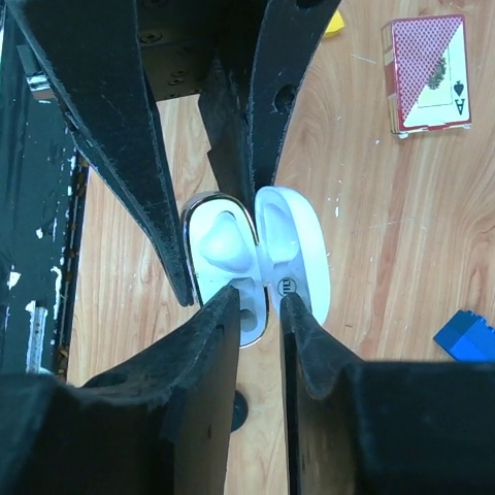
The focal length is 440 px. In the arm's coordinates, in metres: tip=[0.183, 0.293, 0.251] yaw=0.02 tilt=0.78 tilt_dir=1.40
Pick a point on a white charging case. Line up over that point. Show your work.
White charging case: pixel (260, 255)
Spot straight below the gripper: (258, 298)
Error right in the picture ≈ 0.000 m
Error up in the picture ≈ 0.015 m
Picture right, in the arm's axes = (cos(yaw), sin(yaw)) = (cos(0.02), sin(0.02)) = (1.000, 0.020)
Picture up, in the arm's axes = (-sin(yaw), cos(yaw)) = (-0.020, 1.000)
Move = error right × picture right + error up × picture up = 0.000 × (1.000, 0.020) + 0.015 × (-0.020, 1.000) = (0.000, 0.015) m
Goal = tip + move = (0.183, 0.293) + (0.000, 0.015) = (0.183, 0.308) m
Distance to move = √(0.000² + 0.015²) = 0.015 m
Lined up already (within 0.02 m)? 0.015 < 0.02, so yes
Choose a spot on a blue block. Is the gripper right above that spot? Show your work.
Blue block: pixel (470, 340)
Spot straight below the gripper: (258, 298)
Error right in the picture ≈ 0.214 m
Error up in the picture ≈ -0.096 m
Picture right, in the arm's axes = (cos(yaw), sin(yaw)) = (cos(0.02), sin(0.02)) = (1.000, 0.020)
Picture up, in the arm's axes = (-sin(yaw), cos(yaw)) = (-0.020, 1.000)
Move = error right × picture right + error up × picture up = 0.214 × (1.000, 0.020) + (-0.096) × (-0.020, 1.000) = (0.216, -0.092) m
Goal = tip + move = (0.183, 0.293) + (0.216, -0.092) = (0.399, 0.201) m
Distance to move = √(0.216² + (-0.092)²) = 0.235 m
Lined up (within 0.02 m)? 0.235 ≥ 0.02, so no
